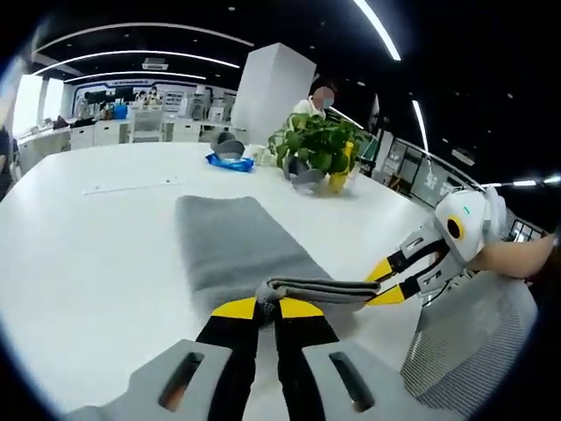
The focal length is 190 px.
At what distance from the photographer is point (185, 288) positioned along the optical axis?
0.19 meters

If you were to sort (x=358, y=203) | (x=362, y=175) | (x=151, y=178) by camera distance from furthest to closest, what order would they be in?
1. (x=362, y=175)
2. (x=358, y=203)
3. (x=151, y=178)

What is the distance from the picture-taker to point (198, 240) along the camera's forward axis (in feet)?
0.89

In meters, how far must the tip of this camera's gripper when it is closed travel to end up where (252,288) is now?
0.10

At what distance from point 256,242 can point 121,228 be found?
0.23 m

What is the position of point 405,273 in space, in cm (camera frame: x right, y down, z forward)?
(30.0, 13.5, 32.7)

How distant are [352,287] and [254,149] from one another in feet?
2.31

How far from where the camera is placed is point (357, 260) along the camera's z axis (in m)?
0.33

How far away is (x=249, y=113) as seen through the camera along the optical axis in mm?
3138

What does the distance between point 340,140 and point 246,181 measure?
37.3 centimetres

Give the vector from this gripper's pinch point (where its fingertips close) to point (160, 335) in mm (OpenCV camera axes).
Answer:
(-107, 68, 2)

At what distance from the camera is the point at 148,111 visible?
190.8cm

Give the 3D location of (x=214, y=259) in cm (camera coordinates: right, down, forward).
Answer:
(-8.2, 6.4, 24.5)

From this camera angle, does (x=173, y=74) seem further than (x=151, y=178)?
Yes

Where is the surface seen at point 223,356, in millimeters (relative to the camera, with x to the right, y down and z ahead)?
(-17, 50, 49)

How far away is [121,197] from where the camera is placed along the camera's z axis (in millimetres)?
299

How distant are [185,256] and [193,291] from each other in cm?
6.2

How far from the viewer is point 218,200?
0.40 metres

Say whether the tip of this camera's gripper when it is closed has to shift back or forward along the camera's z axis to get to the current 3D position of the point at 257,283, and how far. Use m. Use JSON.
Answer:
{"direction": "forward", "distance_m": 0.099}

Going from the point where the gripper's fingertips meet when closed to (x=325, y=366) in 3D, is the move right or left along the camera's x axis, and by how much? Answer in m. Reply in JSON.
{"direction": "right", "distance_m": 0.020}

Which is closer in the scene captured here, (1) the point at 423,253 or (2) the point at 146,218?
(1) the point at 423,253

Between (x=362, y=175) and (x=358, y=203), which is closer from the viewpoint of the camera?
(x=358, y=203)

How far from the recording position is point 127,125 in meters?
1.75

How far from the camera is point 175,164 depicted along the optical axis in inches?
21.64

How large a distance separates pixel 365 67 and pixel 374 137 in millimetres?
2216

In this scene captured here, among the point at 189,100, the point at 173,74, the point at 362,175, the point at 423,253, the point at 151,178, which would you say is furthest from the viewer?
the point at 173,74

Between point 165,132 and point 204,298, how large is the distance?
8.977 ft
